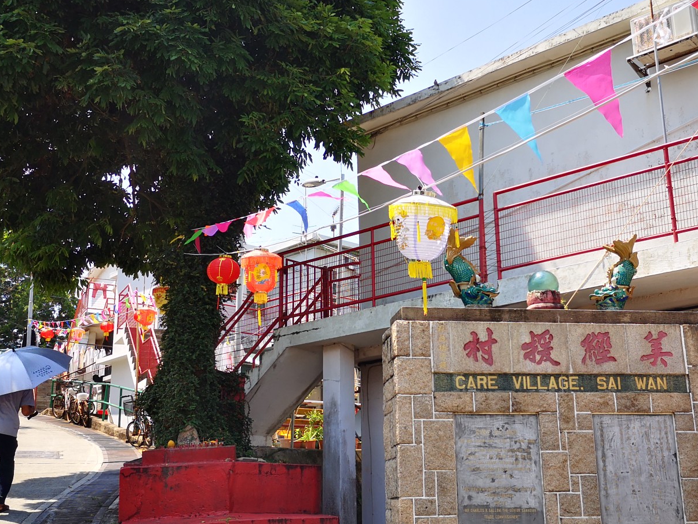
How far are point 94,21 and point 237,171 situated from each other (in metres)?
3.09

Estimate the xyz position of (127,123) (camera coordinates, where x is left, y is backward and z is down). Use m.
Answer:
(3.33, -12.51, -2.09)

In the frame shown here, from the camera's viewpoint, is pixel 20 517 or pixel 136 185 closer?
pixel 20 517

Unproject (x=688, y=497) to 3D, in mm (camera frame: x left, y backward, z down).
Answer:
(-3365, -7981, 2329)

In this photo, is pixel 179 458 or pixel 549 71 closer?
pixel 179 458

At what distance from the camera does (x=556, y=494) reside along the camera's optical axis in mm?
7843

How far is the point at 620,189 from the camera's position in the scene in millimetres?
11306

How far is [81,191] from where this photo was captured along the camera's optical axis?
528 inches

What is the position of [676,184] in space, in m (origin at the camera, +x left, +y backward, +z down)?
(-4.42, -10.90, -1.04)

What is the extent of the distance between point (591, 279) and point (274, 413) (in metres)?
6.13

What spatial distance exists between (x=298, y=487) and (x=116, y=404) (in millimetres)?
19112

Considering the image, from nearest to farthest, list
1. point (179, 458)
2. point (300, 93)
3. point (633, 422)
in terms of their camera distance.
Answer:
point (633, 422) < point (179, 458) < point (300, 93)

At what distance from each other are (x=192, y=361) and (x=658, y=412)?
7.02m

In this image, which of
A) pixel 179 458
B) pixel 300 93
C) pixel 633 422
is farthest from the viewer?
pixel 300 93

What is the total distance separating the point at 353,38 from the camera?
12.6 meters

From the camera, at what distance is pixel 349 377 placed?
41.4 feet

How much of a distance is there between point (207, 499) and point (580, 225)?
6235mm

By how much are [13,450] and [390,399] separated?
425 cm

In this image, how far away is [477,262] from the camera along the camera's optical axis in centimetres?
1146

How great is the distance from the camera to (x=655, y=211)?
1071cm

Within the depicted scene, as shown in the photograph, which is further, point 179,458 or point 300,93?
point 300,93

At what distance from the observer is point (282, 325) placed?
1352 centimetres

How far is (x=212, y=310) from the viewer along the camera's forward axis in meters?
13.1
